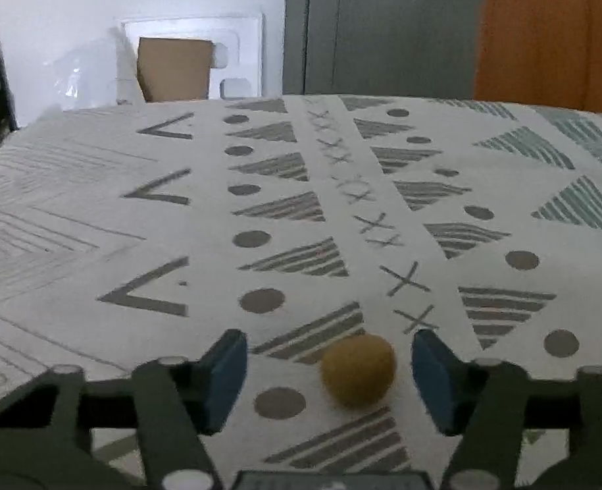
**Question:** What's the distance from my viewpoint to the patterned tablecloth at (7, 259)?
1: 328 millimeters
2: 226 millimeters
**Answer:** 2

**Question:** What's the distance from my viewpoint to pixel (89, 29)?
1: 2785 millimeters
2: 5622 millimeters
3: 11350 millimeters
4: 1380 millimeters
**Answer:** 4

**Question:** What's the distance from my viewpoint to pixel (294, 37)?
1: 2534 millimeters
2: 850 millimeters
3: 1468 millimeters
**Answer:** 3

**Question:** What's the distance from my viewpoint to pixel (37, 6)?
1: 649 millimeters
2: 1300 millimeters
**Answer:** 2

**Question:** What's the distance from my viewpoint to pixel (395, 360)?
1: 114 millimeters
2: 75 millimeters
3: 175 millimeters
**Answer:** 3

